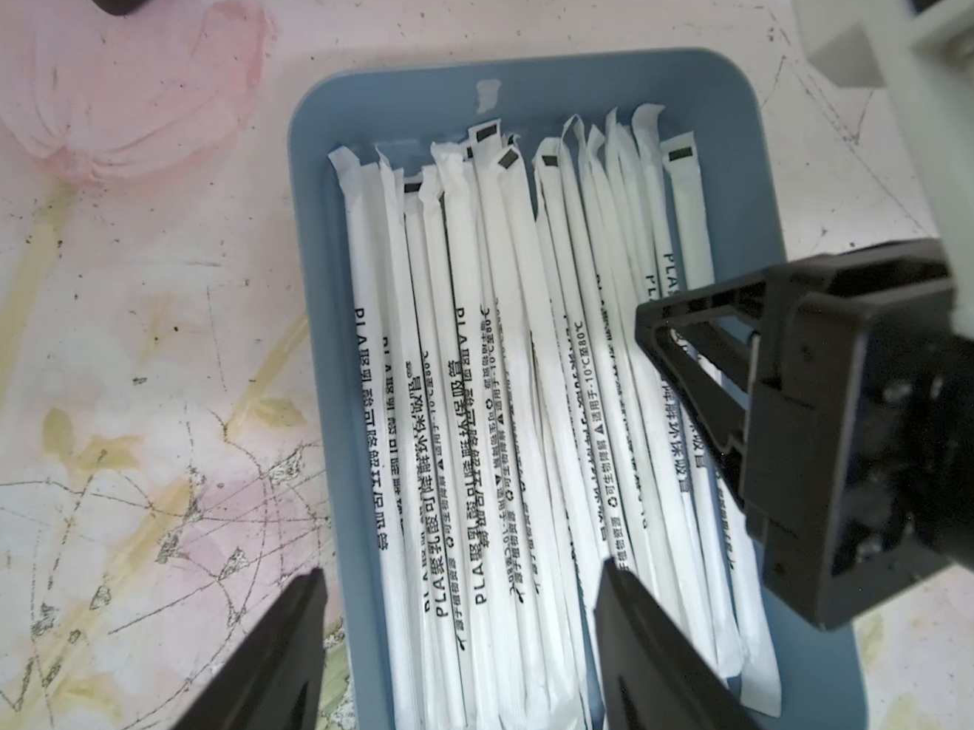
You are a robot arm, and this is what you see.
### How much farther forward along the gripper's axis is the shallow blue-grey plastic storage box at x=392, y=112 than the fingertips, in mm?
152 mm

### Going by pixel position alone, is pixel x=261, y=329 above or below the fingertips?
above

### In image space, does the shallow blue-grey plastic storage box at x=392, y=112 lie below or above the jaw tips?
above

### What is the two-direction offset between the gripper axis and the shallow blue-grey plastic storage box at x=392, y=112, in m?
left 0.029 m and up 0.069 m

